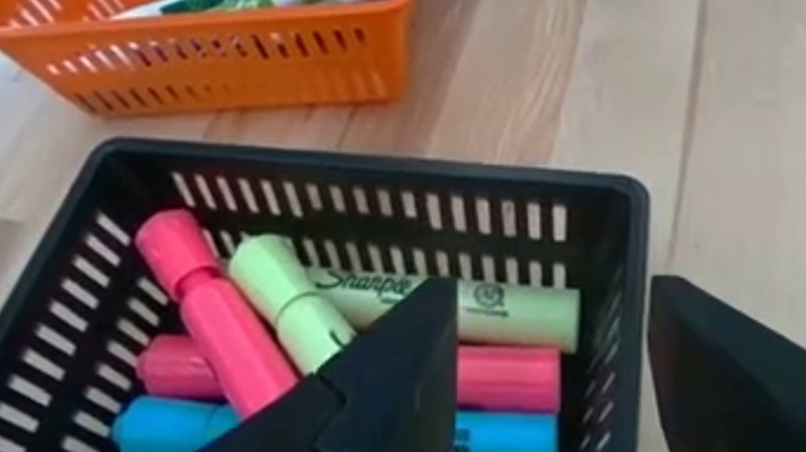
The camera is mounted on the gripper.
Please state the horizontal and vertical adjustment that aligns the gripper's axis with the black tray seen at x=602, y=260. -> Right 2.0 cm and down 3.4 cm.
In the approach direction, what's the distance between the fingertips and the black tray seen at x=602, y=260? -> Approx. 8.9 cm.
